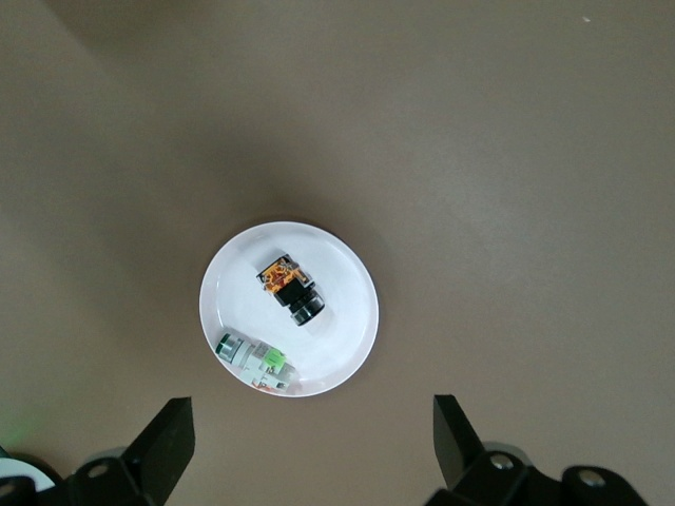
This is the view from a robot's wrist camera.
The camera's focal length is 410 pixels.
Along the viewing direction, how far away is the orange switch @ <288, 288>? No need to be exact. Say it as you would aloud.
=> Thirty-nine centimetres.
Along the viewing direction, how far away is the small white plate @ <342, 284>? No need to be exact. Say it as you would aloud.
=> Forty-one centimetres.
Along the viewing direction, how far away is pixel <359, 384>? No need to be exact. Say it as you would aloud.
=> Forty-four centimetres.
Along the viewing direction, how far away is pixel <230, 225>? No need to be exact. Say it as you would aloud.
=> Forty-two centimetres.
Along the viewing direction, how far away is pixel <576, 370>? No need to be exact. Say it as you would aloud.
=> Forty-one centimetres.
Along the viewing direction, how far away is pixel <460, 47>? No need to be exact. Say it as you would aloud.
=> Thirty-seven centimetres.
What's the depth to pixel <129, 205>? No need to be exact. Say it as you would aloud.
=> Forty-three centimetres.
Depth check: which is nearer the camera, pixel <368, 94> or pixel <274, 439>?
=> Pixel <368, 94>.
